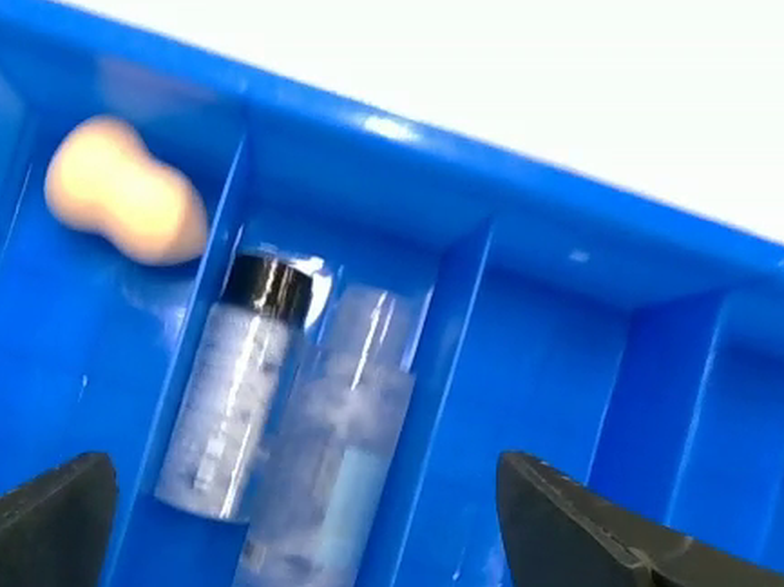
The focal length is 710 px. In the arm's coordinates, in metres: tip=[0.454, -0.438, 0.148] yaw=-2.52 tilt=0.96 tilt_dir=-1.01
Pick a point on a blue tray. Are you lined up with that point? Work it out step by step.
Blue tray: pixel (703, 370)
Where the gripper would land if lowered straight down: (287, 458)
Offset right in the picture ≈ 0.132 m
Offset up in the picture ≈ 0.027 m
Picture right, in the arm's axes = (cos(yaw), sin(yaw)) = (cos(-2.52), sin(-2.52)) = (-0.813, -0.582)
Picture up, in the arm's axes = (-sin(yaw), cos(yaw)) = (0.582, -0.813)
Move = offset right × picture right + offset up × picture up = 0.132 × (-0.813, -0.582) + 0.027 × (0.582, -0.813) = (-0.092, -0.099) m
Target = tip + move = (0.454, -0.438) + (-0.092, -0.099) = (0.362, -0.537) m
Length of the move = √((-0.092)² + (-0.099)²) = 0.135 m
Lined up (within 0.02 m)? 0.135 ≥ 0.02, so no
